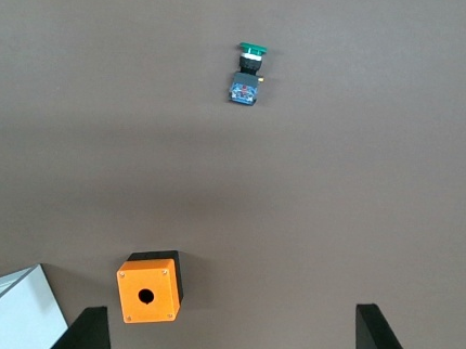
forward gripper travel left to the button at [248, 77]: 402 millimeters
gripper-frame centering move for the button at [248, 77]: 1 millimeter left, 122 millimeters up
